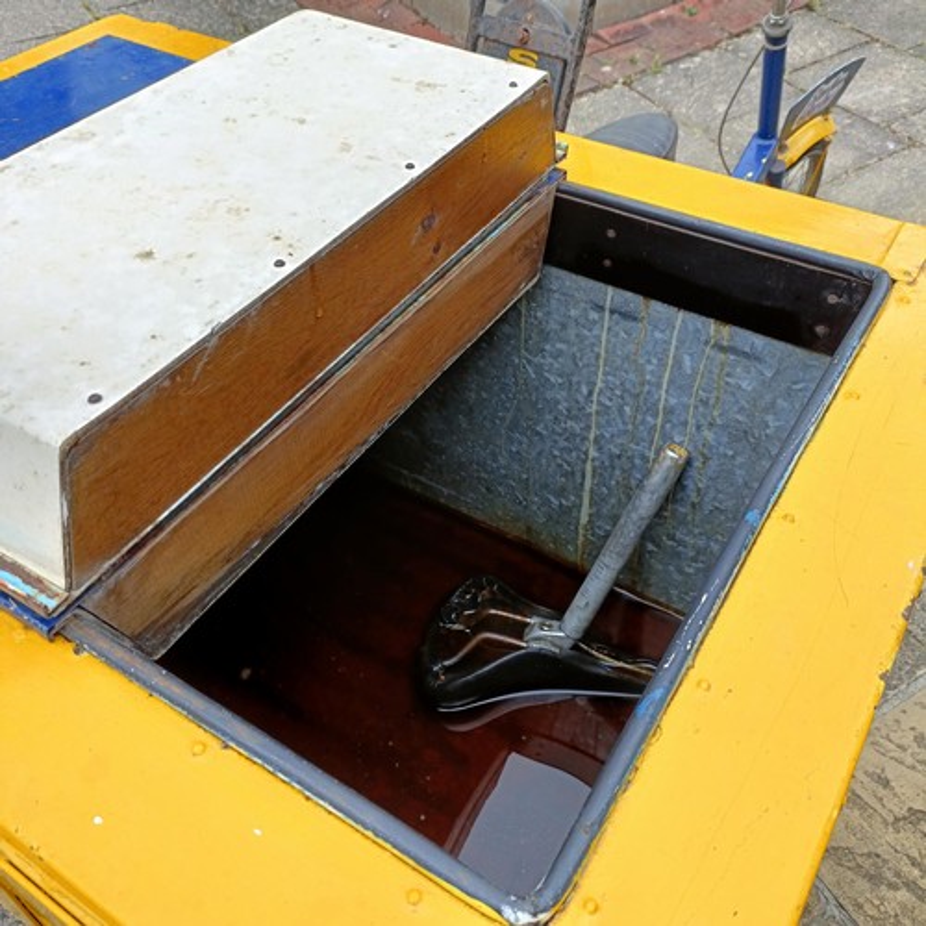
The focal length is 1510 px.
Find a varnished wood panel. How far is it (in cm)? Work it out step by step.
Pixel: (287, 341)
Edge pixels: (73, 526), (547, 119)
Size in pixels = √((547 - 73)² + (526 - 119)²) = 625 px
Physical size ≈ 44.8 cm
Depth = focal length · physical size / size in pixels = 1510 · 44.8 / 625 = 108.2 cm
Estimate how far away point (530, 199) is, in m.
1.30
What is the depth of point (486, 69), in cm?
124.6
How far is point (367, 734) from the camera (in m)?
1.45
